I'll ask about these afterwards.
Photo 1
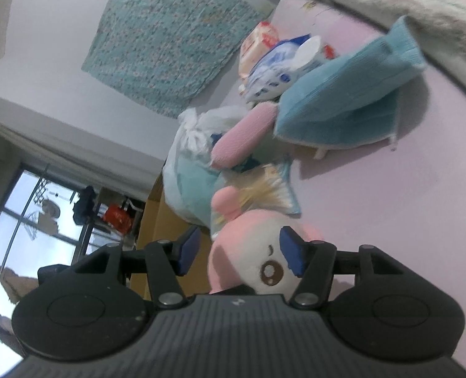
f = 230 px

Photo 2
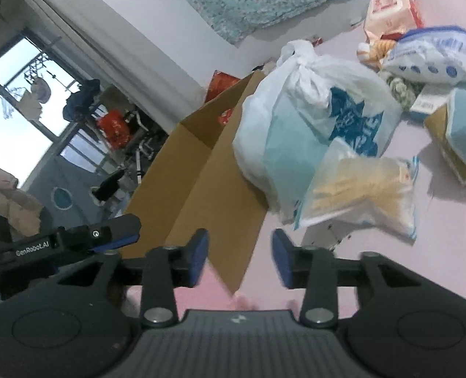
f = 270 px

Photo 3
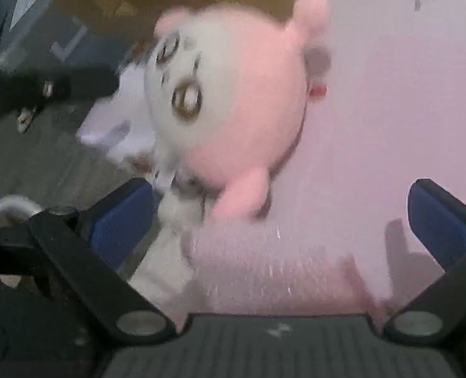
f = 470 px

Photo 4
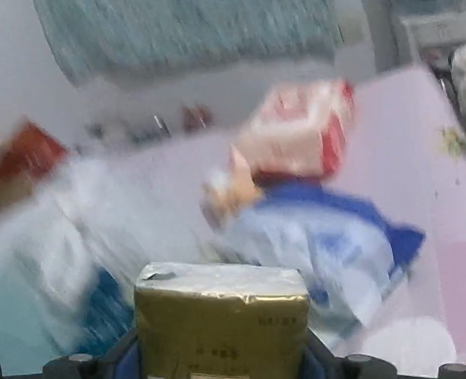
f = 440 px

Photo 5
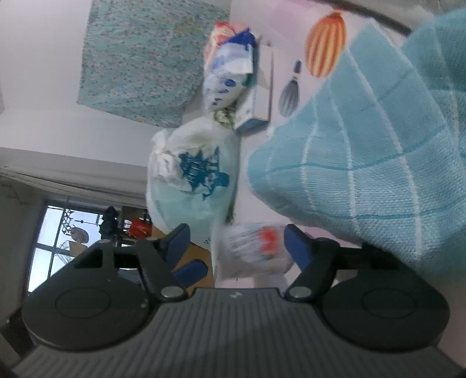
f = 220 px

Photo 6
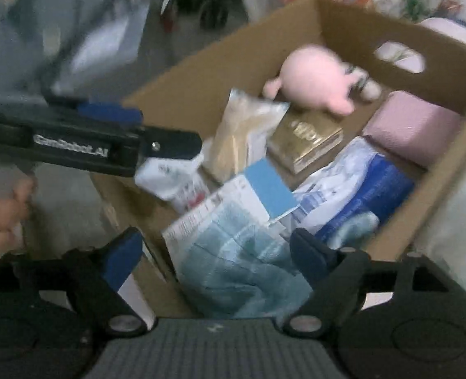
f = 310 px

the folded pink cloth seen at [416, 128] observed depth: 0.306m.
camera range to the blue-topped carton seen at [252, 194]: 0.308m.
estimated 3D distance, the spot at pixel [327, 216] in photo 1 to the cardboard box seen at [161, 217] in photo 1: 0.291m.
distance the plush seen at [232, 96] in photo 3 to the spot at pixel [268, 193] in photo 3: 0.066m.
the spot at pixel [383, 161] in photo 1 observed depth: 0.157m.
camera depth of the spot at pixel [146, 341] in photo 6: 0.054m.
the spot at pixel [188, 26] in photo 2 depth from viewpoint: 1.815m.
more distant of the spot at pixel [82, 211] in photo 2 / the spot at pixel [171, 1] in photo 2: The spot at pixel [82, 211] in photo 2.
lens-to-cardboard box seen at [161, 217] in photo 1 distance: 0.395m.
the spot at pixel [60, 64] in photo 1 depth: 1.667m.
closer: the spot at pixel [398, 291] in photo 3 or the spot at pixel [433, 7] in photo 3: The spot at pixel [398, 291] in photo 3.
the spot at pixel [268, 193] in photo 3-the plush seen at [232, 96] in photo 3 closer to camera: The plush seen at [232, 96] in photo 3.
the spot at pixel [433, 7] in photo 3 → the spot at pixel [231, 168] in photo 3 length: 0.144m.
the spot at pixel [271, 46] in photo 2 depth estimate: 1.809m.
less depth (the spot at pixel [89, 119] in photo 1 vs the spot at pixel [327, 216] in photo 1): The spot at pixel [327, 216] in photo 1.
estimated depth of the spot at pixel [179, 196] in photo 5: 0.319m.
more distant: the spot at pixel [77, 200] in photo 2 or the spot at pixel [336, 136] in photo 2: The spot at pixel [77, 200] in photo 2.
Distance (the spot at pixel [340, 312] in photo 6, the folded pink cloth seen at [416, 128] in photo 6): 0.321m.
